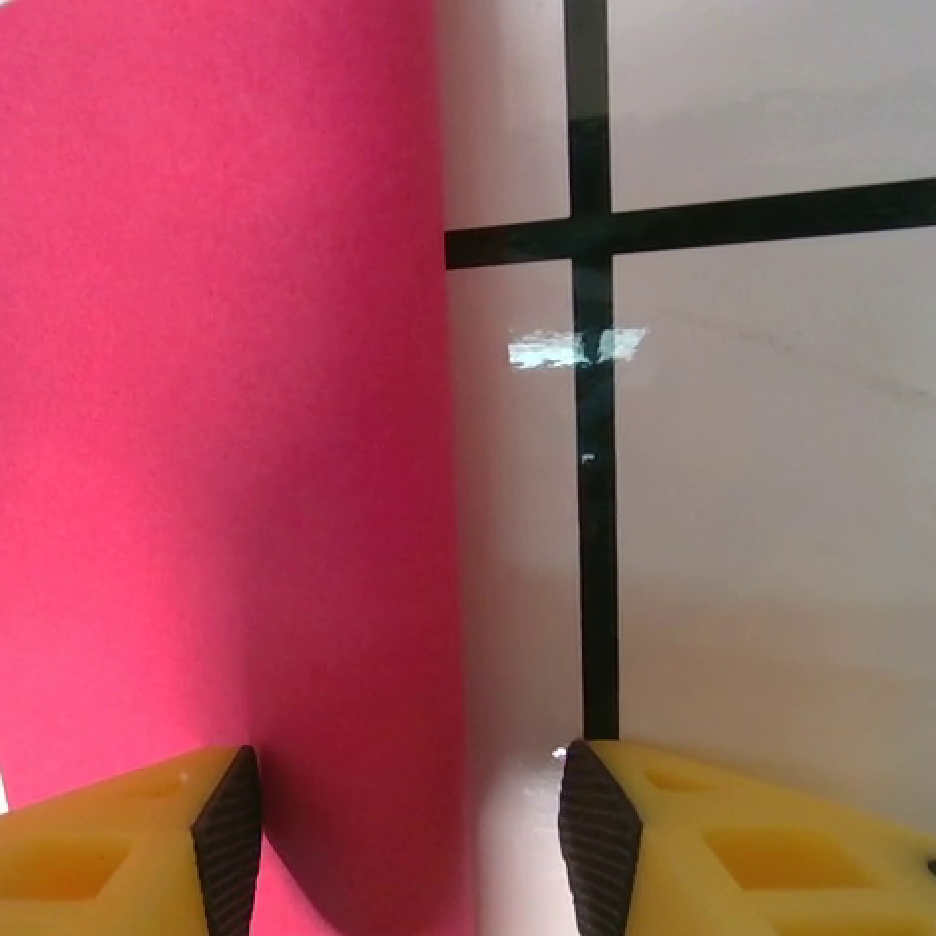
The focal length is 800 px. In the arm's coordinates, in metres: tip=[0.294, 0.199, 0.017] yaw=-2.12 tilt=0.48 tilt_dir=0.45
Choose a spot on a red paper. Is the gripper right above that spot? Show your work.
Red paper: pixel (167, 211)
Where the gripper would land: (437, 753)
Gap right in the picture: about -0.034 m
Gap up in the picture: about 0.067 m
Picture right, in the arm's axes = (cos(yaw), sin(yaw)) = (cos(-2.12), sin(-2.12)) = (-0.522, -0.853)
Picture up, in the arm's axes = (-sin(yaw), cos(yaw)) = (0.853, -0.522)
Move = gap right * picture right + gap up * picture up = -0.034 * (-0.522, -0.853) + 0.067 * (0.853, -0.522) = (0.075, -0.006) m
New position = tip + move = (0.294, 0.199) + (0.075, -0.006) = (0.369, 0.193) m
Length of the move = sqrt(0.075^2 + (-0.006)^2) = 0.075 m
Lined up (within 0.02 m)? 0.075 >= 0.02, so no
